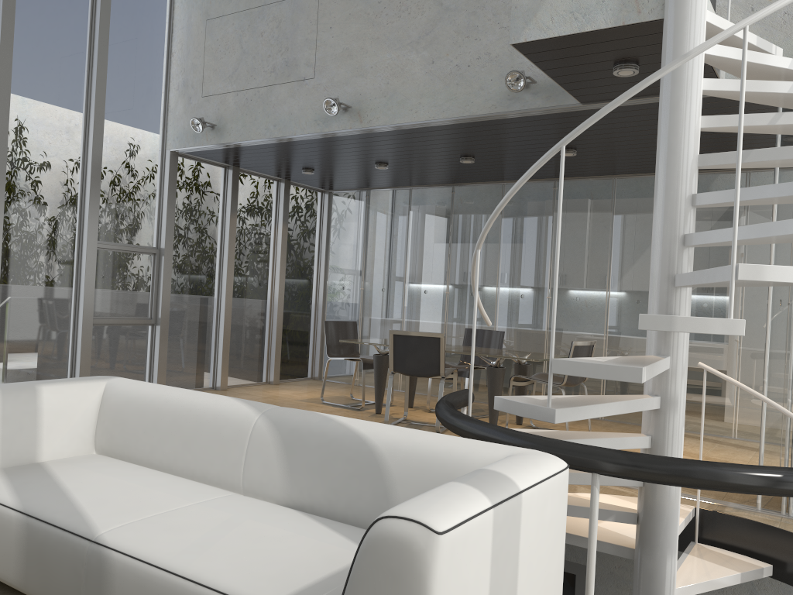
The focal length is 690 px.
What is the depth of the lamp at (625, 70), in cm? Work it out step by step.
Opposite edges: (613, 70), (639, 70)
Physical size ≈ 15.9 cm
Apparent size = 639 - 613 = 26 px
Distance = focal length · physical size / apparent size = 690 · 15.9 / 26 = 422.0 cm
